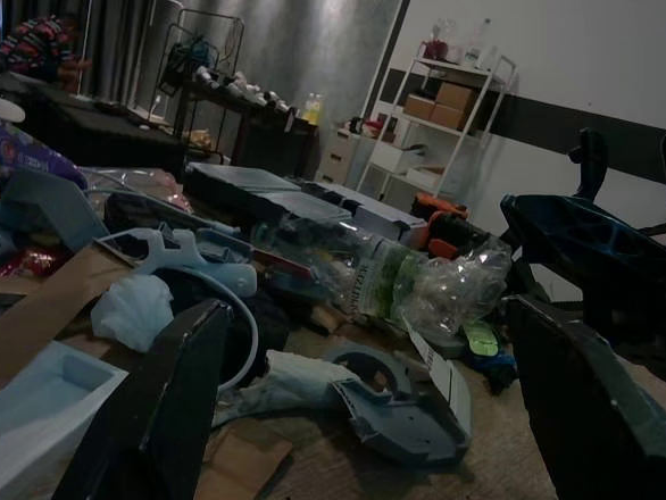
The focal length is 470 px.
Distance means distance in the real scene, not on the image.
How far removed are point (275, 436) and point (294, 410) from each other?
0.03 meters

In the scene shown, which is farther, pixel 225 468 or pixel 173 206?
pixel 173 206

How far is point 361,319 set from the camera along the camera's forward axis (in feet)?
1.37

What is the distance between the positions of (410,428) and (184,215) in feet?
0.81

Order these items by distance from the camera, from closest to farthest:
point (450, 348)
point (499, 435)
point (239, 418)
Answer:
point (239, 418), point (499, 435), point (450, 348)

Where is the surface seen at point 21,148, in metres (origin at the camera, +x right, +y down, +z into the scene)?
(-0.239, -0.078, 0.356)

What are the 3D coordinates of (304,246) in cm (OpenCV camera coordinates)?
(-2.8, -0.4, 45.4)

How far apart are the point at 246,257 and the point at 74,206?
12.9cm

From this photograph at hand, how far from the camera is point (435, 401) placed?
1.033 feet

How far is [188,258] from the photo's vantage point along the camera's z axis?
30.3 centimetres

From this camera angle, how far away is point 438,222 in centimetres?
64.8

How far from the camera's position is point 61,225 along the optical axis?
1.031 feet

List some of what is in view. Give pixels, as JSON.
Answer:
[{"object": "crushed clear bottle", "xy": [421, 283]}]

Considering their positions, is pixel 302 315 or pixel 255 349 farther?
pixel 302 315

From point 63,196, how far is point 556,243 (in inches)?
12.42

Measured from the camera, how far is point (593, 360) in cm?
7.7

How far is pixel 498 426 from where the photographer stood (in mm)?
337

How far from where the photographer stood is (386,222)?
649mm
